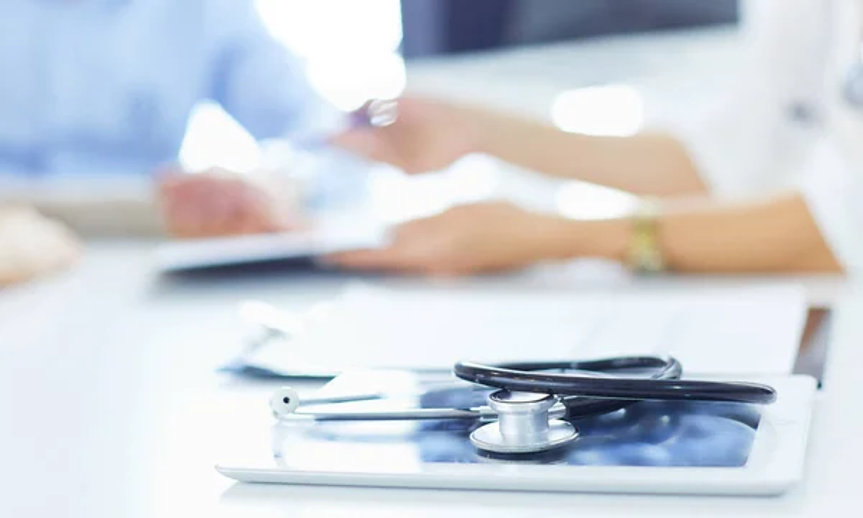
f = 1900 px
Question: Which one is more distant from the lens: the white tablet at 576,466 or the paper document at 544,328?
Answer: the paper document

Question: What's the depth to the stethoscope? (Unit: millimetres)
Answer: 780 mm

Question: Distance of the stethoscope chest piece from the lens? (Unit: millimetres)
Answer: 780 mm

